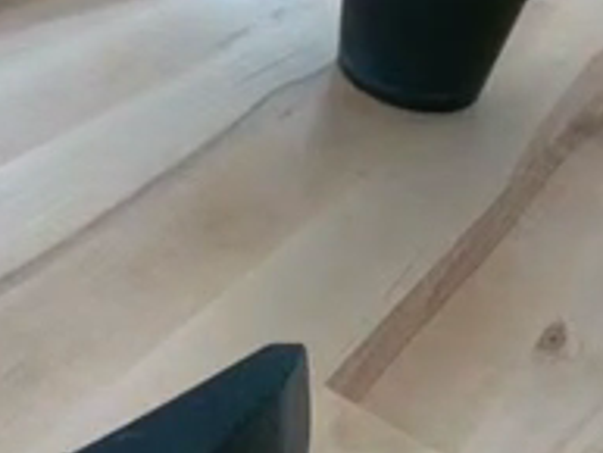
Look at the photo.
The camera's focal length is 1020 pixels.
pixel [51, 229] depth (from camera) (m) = 0.298
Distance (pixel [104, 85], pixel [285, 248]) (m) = 0.091
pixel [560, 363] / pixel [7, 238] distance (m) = 0.157
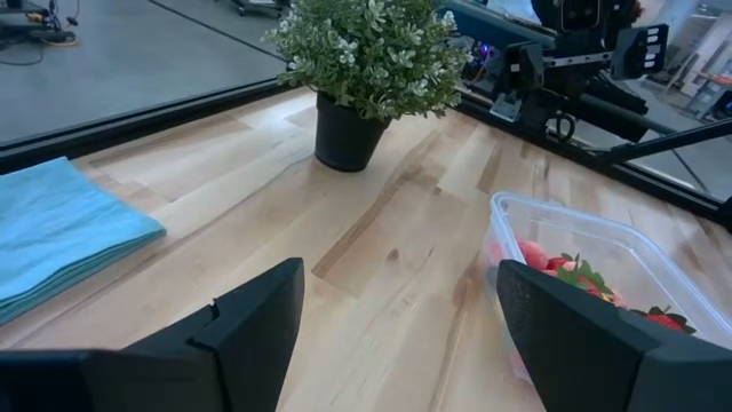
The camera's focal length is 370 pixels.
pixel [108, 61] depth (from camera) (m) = 2.019
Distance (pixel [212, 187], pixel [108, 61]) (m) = 2.302
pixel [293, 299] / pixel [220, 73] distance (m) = 2.446
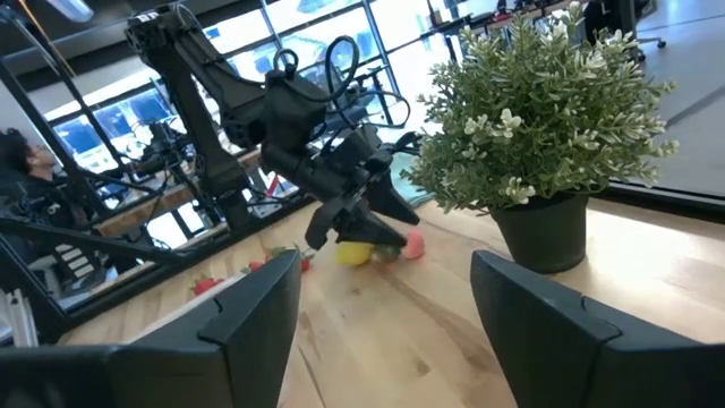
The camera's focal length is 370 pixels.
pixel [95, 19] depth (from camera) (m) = 3.731
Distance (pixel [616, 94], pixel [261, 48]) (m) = 4.284
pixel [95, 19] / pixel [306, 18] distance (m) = 2.144
